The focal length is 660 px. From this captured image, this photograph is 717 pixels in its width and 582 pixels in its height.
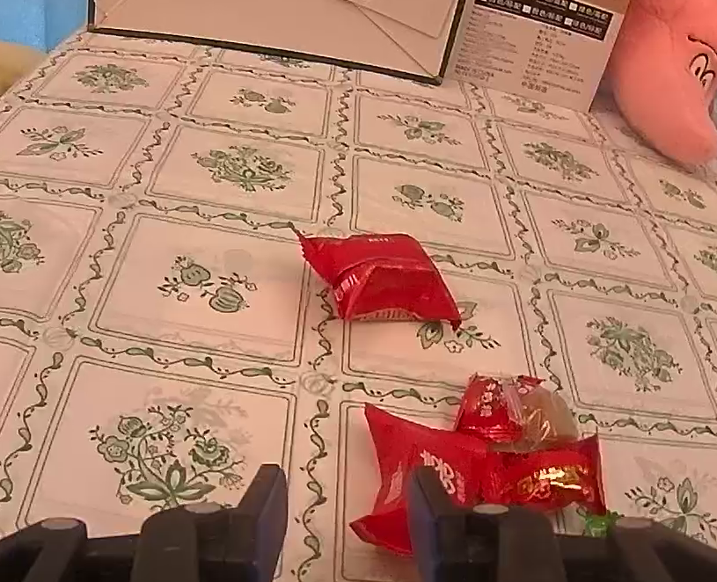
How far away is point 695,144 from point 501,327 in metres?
0.289

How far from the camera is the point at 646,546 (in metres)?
0.084

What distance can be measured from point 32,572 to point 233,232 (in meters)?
0.239

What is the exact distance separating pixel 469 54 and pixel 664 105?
0.162 meters

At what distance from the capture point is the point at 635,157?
0.472 metres

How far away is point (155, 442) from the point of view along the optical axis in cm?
21.5

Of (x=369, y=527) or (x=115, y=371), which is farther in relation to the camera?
(x=115, y=371)

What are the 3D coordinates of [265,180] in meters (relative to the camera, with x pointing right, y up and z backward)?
(-0.048, 0.058, -0.337)

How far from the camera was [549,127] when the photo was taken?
477mm

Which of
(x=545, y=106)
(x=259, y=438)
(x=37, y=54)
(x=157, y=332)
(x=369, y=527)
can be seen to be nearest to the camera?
(x=369, y=527)

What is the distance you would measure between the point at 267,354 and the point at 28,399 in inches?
3.71

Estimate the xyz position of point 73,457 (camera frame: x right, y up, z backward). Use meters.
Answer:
(-0.096, -0.055, -0.202)

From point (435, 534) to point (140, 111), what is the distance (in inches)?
13.26

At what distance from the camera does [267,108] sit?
40.0 cm

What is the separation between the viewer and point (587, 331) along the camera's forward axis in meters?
0.307

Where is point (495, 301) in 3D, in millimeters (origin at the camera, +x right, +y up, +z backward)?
(65, -4, -309)

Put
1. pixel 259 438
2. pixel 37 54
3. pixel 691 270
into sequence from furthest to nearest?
pixel 37 54 → pixel 691 270 → pixel 259 438

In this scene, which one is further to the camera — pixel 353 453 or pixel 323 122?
pixel 323 122

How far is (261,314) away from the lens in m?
0.272

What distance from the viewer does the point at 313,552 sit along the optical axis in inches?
7.80

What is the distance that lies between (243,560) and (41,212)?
9.87 inches

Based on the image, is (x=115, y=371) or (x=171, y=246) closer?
(x=115, y=371)

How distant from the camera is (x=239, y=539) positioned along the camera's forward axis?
9.4 cm
